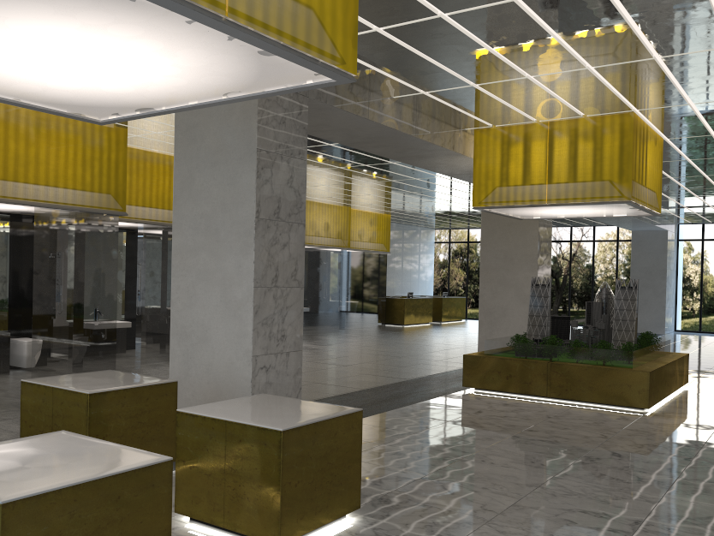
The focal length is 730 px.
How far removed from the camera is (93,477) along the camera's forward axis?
4595 mm

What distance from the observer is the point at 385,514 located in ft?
26.6

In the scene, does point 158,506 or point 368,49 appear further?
point 368,49

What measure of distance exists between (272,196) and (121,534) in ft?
22.2

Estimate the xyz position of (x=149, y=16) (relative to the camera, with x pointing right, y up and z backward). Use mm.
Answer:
(-1280, 1587, -4462)

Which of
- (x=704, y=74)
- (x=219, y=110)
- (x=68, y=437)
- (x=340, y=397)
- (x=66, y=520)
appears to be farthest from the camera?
(x=340, y=397)

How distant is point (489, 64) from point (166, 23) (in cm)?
842

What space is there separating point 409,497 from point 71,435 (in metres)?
4.43

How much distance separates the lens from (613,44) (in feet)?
37.7

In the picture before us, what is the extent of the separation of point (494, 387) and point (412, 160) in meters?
5.56

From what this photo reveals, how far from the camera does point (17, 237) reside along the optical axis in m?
17.0

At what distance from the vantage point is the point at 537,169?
16781 millimetres

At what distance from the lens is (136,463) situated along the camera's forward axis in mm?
5023

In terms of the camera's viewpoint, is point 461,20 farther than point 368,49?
No

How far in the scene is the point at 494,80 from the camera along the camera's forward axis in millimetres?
13243

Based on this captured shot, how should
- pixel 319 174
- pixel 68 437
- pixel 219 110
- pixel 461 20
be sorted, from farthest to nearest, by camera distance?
1. pixel 319 174
2. pixel 219 110
3. pixel 461 20
4. pixel 68 437

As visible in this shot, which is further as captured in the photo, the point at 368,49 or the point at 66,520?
the point at 368,49

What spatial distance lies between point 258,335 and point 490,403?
7080 millimetres

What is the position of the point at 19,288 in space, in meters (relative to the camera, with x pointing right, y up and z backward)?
(-8.40, -0.49, -17.09)

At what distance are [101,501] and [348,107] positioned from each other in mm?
9446

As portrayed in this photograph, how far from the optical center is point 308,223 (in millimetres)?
32558

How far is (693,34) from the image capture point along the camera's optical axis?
11.2 meters

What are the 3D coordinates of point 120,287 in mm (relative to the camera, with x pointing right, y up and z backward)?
(-7109, -577, -21340)
